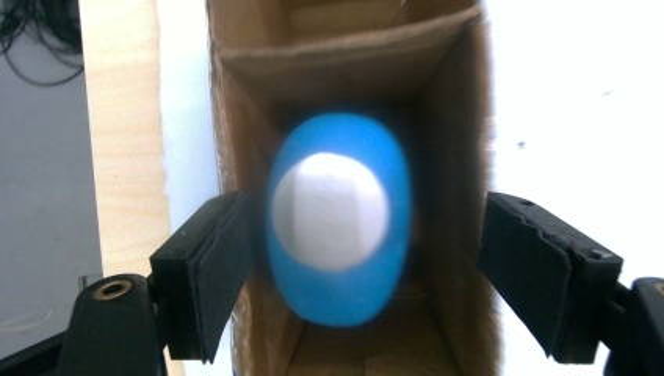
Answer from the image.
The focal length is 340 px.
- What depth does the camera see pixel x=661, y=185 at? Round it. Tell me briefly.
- Estimated at 26 cm.
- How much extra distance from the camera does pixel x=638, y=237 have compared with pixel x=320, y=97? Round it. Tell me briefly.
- by 7 cm
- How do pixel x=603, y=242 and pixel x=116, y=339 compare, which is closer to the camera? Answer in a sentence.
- Pixel x=116, y=339 is closer to the camera.
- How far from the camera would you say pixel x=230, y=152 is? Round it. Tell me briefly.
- Roughly 13 cm.
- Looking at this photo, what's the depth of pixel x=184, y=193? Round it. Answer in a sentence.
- That's 31 cm.
